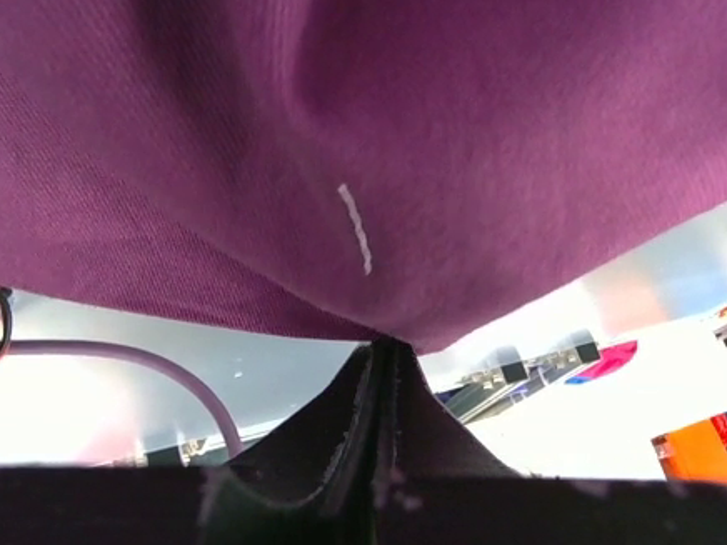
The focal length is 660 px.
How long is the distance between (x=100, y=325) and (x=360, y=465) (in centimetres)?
28.9

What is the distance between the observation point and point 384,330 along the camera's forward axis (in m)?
0.148

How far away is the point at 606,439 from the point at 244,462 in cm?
264.4

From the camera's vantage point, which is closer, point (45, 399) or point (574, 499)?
point (574, 499)

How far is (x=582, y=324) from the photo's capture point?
0.715 m

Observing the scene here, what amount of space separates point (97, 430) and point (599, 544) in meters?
0.518

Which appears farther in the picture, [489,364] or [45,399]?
[489,364]

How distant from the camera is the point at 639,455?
8.121ft

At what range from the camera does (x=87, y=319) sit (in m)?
0.326

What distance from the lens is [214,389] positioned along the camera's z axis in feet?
1.639

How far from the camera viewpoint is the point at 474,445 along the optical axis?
0.085 metres

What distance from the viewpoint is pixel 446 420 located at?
9.3 centimetres

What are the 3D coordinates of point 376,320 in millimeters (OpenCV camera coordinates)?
(3, 11, 144)

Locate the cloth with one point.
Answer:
[467, 67]

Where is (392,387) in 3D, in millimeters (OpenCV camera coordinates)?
(5, 19, 109)

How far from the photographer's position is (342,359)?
52.8cm

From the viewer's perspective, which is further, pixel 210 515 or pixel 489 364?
pixel 489 364
